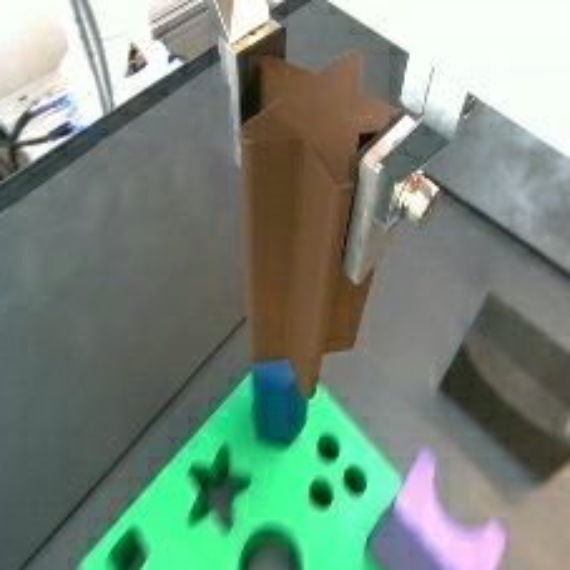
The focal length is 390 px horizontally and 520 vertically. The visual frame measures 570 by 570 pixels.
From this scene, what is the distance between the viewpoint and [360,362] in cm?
46.3

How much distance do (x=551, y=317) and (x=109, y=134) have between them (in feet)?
1.789

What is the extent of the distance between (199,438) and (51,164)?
24.3 cm

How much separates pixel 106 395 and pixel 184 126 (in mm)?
230

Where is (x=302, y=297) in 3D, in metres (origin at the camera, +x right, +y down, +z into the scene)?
(0.007, 0.004, 0.152)

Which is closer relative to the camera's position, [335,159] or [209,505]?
[335,159]

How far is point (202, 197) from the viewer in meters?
0.448

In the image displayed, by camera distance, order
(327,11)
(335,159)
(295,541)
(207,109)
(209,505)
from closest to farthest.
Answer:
(335,159), (295,541), (209,505), (207,109), (327,11)

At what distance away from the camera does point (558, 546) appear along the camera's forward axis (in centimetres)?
37.6

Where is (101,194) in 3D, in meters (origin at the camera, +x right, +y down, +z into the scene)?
(-0.183, -0.068, 0.388)

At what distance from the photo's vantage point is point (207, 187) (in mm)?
451

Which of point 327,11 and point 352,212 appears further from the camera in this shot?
point 327,11

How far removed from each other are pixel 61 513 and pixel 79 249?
191 mm

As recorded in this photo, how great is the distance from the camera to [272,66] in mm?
139

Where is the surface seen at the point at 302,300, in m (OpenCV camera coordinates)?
(0.007, 0.004, 0.152)

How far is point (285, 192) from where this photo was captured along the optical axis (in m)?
0.129

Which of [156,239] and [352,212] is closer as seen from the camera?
[352,212]

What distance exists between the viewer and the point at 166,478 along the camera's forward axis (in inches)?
13.82

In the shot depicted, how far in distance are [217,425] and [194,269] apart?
0.138 meters

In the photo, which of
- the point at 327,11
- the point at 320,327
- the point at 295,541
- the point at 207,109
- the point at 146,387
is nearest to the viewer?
the point at 320,327

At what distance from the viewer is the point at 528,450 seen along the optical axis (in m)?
0.393

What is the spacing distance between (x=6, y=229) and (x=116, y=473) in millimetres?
205

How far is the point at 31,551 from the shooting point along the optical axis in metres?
0.361
